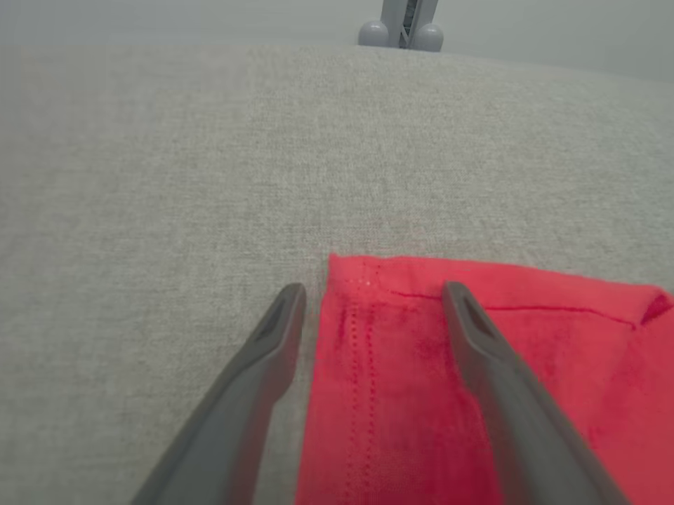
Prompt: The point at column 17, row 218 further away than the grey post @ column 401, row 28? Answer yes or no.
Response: No

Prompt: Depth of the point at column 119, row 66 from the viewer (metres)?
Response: Somewhere near 0.177 m.

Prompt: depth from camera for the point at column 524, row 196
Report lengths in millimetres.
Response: The depth is 145 mm.

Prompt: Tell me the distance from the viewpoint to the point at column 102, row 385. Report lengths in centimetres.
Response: 9.9 cm from the camera.

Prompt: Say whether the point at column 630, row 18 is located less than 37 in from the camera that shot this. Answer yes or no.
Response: Yes

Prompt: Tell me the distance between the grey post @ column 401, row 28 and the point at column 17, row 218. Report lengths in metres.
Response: Looks like 0.483 m.

